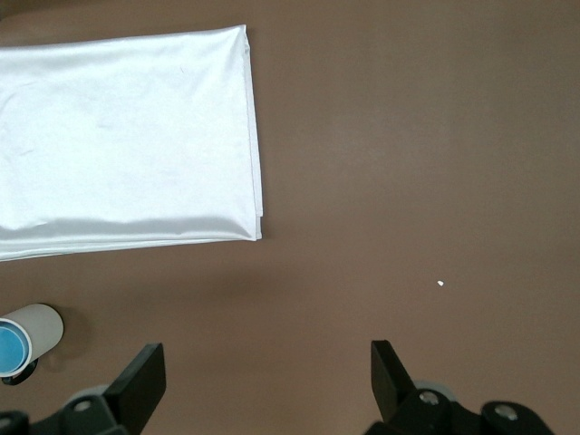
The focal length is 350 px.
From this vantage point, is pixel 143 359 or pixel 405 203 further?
pixel 405 203

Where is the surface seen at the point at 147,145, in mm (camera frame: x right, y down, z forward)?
(-247, -125, 595)

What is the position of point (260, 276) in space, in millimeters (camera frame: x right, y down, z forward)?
(-55, 101, 611)

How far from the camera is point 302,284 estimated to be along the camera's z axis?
2.004 ft

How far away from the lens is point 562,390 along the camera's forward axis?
617mm

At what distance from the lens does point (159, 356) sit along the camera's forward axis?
143 mm

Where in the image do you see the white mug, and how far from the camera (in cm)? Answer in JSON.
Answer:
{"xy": [32, 333], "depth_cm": 55.3}

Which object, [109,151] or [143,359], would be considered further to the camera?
[109,151]

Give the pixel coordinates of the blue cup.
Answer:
(10, 348)

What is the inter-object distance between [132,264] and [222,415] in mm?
319

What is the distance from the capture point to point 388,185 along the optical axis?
0.593 meters

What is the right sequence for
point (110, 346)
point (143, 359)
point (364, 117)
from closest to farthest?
point (143, 359)
point (364, 117)
point (110, 346)

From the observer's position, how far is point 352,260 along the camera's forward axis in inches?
23.82

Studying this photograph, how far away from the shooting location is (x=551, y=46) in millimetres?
565

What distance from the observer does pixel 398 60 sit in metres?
0.574

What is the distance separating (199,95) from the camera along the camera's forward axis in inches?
23.02

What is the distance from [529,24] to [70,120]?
0.779 metres

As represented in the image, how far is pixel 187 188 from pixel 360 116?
315 millimetres

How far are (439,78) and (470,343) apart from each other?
460mm
